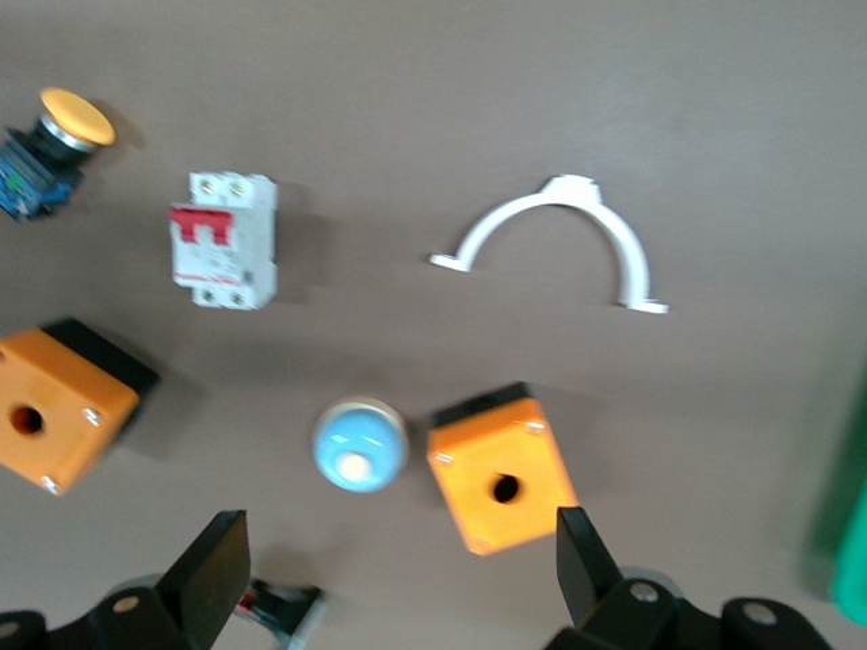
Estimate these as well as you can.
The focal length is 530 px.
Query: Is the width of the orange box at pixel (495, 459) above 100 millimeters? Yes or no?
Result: no
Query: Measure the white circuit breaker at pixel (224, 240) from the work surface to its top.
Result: 68 millimeters
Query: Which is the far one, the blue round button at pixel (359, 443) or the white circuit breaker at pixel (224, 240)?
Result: the blue round button
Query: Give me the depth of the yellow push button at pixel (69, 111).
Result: 302 millimeters
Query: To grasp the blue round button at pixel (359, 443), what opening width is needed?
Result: 62 millimeters
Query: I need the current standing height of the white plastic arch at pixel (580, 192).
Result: 20 millimeters
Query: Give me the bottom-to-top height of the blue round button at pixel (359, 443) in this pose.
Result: 40 millimeters
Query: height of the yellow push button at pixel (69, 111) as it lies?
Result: 35 millimeters
